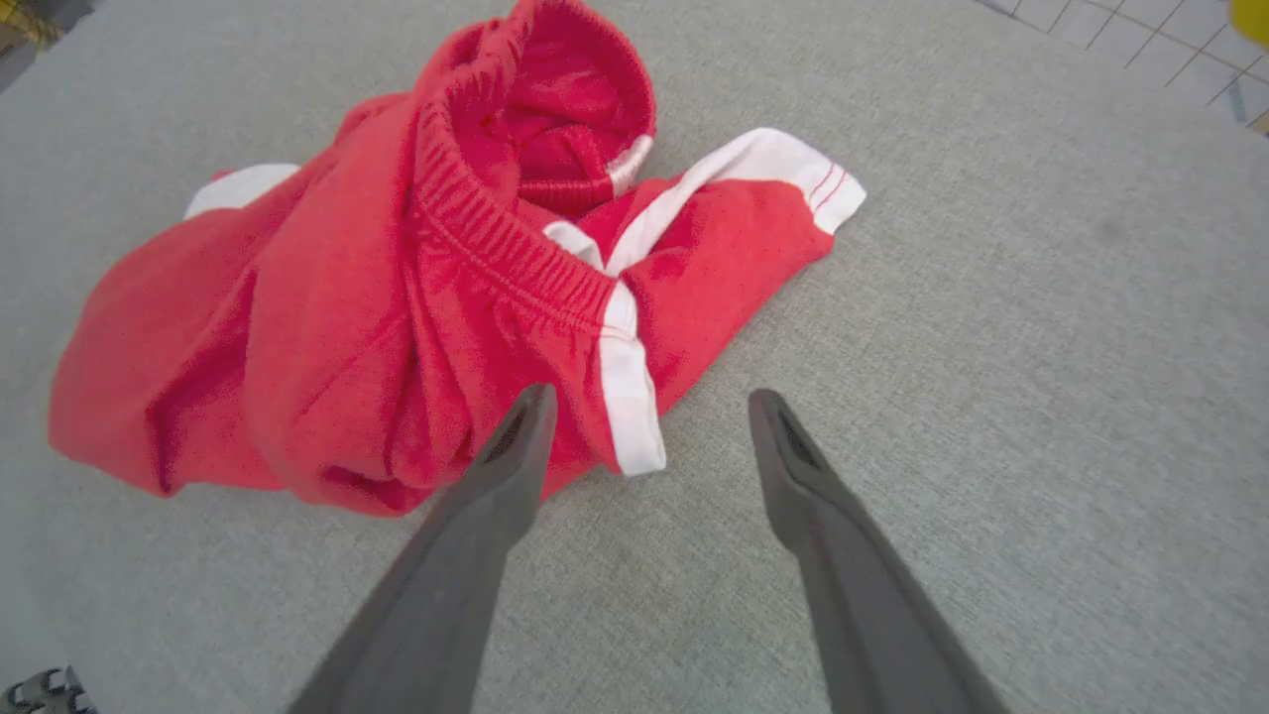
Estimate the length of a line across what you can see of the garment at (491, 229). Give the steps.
Actual size: about 15.5 cm
Edge pixels: (292, 491), (631, 47)
Size in the image = sqrt((631 - 292)^2 + (491 - 47)^2) = 559 px
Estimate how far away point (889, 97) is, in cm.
19.6
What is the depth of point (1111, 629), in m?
0.124
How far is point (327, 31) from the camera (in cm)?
24.6
